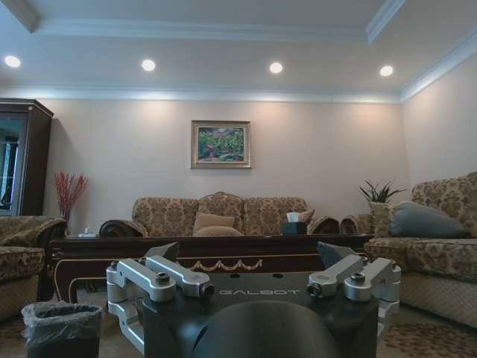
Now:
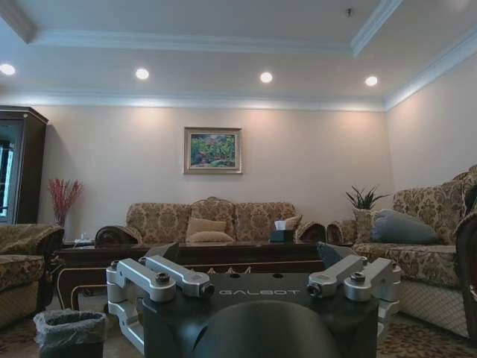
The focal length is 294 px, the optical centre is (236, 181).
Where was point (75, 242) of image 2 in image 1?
[79, 236]
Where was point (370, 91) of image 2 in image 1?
[385, 82]
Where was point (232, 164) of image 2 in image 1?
[241, 158]
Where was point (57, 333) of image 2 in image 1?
[45, 327]
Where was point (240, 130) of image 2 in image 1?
[249, 124]
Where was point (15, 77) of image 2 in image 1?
[20, 69]
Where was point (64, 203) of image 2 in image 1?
[69, 197]
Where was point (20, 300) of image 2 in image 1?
[19, 293]
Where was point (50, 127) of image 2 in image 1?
[55, 121]
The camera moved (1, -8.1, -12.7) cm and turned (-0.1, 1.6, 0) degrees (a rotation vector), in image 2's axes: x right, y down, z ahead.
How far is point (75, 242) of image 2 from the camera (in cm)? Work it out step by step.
Same point in image 1: (79, 236)
Lens distortion: small
Corrected for the turn = (79, 236) rotated by (0.1, -1.6, 0) degrees = (68, 236)
Shift in x = 68 - 75 = -7 px, too small to triangulate
Depth by eye ~ 279.0 cm
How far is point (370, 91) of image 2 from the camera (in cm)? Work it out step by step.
Same point in image 1: (385, 82)
Lens distortion: small
Corrected for the turn = (385, 82) rotated by (0.1, -1.6, 0) degrees = (375, 83)
Shift in y = 83 - 91 = -8 px, too small to triangulate
Depth by eye ~ 421.5 cm
